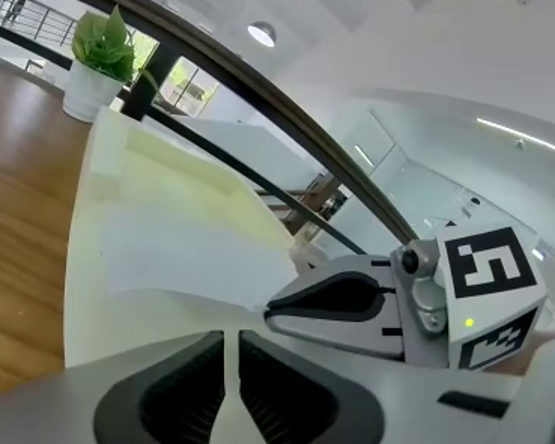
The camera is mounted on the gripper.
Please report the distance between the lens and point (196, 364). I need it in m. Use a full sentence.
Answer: In camera coordinates, point (196, 364) has a depth of 0.070m.
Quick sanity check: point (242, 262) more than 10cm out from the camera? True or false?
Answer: true
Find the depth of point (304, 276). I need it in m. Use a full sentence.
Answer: The depth of point (304, 276) is 0.203m.
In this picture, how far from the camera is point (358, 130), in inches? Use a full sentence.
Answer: In camera coordinates, point (358, 130) has a depth of 136.4in.
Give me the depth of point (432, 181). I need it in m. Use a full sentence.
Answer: From where the picture was taken, point (432, 181) is about 3.407m away.
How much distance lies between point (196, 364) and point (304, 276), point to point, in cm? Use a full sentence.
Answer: The vector from point (196, 364) to point (304, 276) has a length of 14.2cm.
